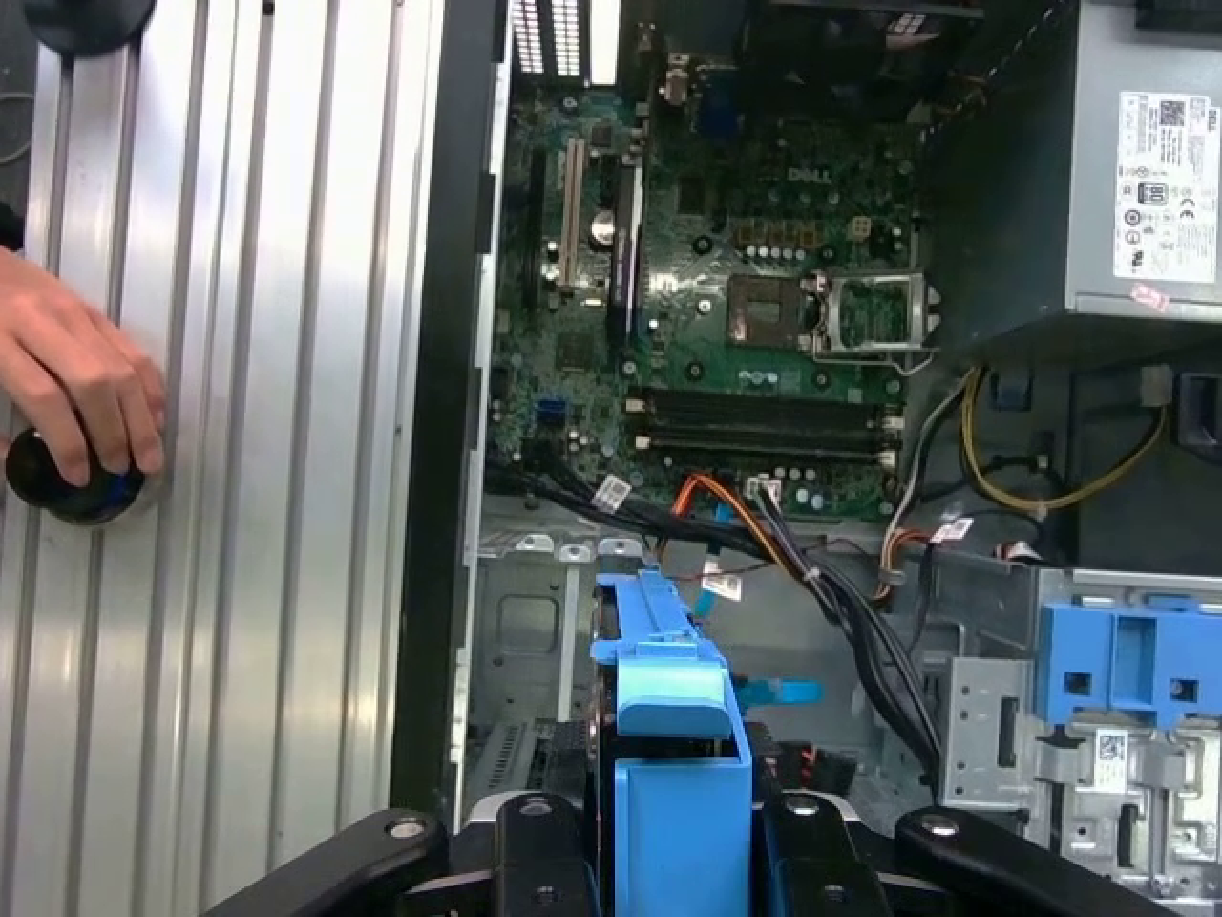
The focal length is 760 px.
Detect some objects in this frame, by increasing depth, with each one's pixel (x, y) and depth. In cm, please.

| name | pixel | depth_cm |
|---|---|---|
| gray power supply | [1074, 201] | 30.8 |
| green motherboard | [678, 295] | 44.6 |

